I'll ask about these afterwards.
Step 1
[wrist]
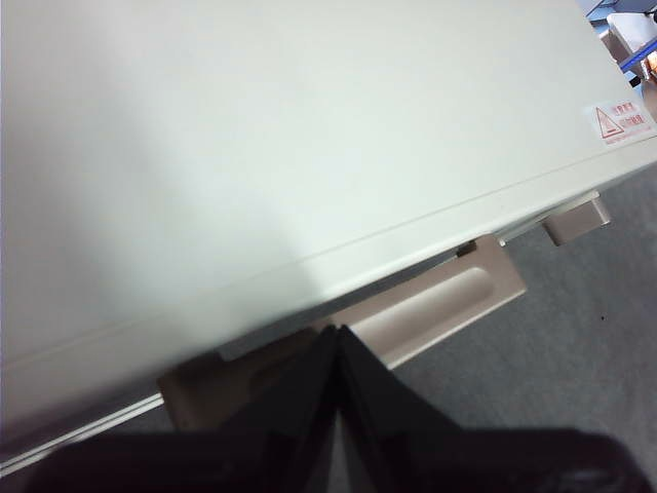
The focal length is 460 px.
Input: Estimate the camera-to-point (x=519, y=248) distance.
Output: 47.5 centimetres
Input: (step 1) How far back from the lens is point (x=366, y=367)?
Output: 10.3 centimetres
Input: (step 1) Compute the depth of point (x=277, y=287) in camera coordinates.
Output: 13.4 centimetres
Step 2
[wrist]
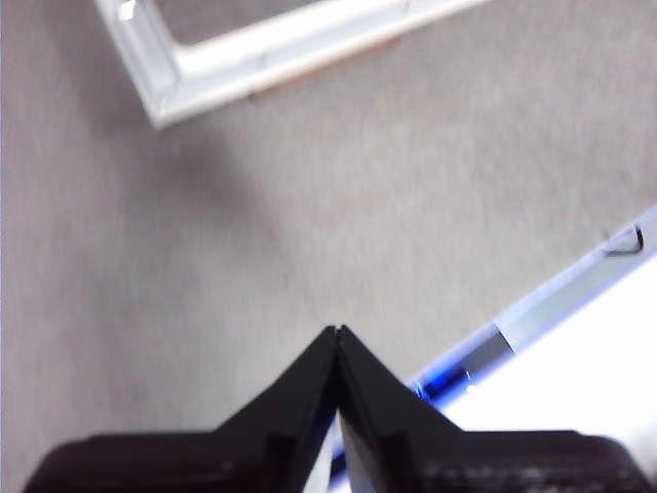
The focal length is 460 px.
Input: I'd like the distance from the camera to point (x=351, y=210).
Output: 36.4 centimetres
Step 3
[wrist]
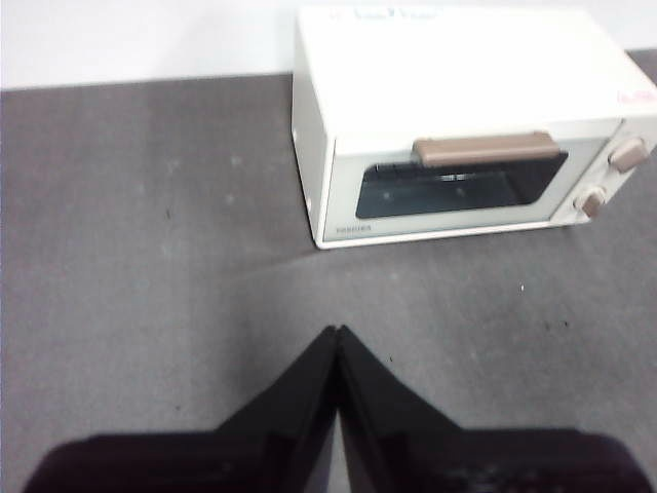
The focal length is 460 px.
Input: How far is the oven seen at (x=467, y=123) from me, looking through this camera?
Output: 42.8 centimetres
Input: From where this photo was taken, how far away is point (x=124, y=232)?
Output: 55.7 centimetres
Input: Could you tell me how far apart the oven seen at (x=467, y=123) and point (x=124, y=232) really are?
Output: 40.5 centimetres
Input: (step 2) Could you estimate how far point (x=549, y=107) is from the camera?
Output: 41.2 centimetres
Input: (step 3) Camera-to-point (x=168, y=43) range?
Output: 67.4 centimetres
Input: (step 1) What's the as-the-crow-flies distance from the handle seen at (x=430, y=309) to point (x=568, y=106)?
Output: 13.1 centimetres
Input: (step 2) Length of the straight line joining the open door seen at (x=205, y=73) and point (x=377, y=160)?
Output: 14.3 centimetres
